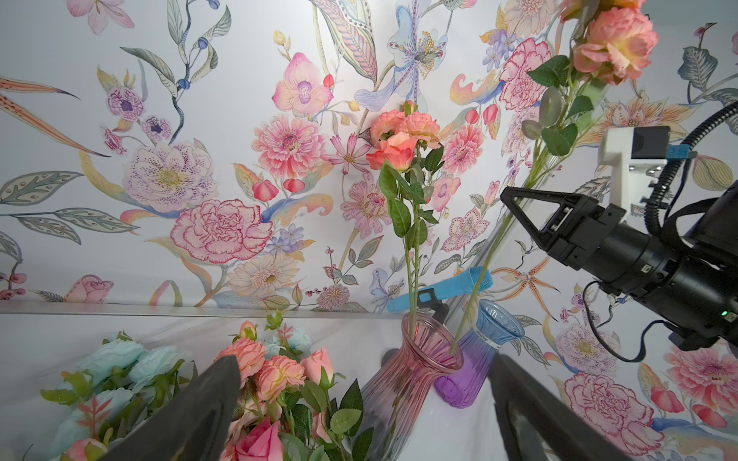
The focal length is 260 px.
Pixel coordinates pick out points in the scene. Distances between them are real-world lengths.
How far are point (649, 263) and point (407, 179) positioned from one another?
27.7 centimetres

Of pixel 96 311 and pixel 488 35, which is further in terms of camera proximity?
pixel 488 35

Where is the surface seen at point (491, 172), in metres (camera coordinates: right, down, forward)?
(0.349, -0.137, 0.716)

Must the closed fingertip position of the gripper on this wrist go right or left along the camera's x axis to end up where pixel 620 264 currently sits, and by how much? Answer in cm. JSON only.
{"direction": "right", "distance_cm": 24.4}

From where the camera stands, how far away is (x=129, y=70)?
12.96 inches

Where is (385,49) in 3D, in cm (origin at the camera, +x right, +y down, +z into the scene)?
(3.5, -28.5, 44.9)

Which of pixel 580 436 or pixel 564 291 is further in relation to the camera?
pixel 564 291

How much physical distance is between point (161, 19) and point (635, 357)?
3.325ft

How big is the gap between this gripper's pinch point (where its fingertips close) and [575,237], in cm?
26.4

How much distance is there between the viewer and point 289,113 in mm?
430

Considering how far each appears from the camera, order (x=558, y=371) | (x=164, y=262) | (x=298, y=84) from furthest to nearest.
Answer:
(x=558, y=371) > (x=164, y=262) > (x=298, y=84)

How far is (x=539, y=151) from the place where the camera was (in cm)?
30.6

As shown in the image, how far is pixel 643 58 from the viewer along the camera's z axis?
25.8cm

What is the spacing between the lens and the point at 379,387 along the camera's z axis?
0.396 meters

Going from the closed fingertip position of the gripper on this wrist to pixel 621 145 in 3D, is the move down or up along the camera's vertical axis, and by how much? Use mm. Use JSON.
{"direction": "up", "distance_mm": 124}

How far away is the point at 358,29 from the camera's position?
16.41 inches

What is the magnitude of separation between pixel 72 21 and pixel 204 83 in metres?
0.131

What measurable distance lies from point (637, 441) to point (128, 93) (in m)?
1.073

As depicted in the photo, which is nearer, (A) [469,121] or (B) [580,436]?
(B) [580,436]

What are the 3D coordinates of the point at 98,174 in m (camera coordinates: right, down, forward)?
(-0.376, -0.066, 0.364)

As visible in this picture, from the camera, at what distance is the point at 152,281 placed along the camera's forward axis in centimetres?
46.0

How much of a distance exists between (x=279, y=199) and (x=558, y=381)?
31.30 inches

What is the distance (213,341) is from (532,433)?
0.509 m

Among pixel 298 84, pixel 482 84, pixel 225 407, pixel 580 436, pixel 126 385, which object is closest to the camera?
pixel 580 436

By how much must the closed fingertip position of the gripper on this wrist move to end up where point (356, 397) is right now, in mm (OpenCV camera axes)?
(-15, 197, 301)

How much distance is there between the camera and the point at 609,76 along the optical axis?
268 mm

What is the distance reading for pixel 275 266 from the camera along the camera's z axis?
553mm
